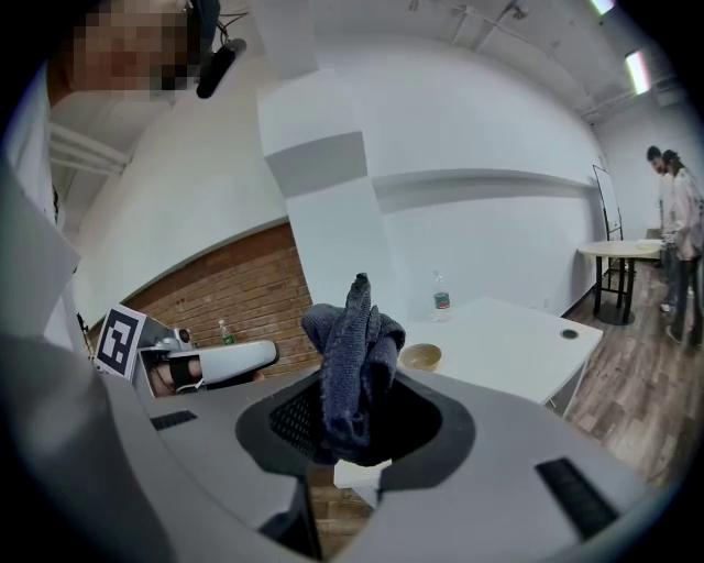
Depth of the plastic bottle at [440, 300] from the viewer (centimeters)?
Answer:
~66.3 cm.
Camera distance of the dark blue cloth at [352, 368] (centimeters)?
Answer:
~7.6 cm.
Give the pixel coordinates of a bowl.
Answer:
[420, 357]
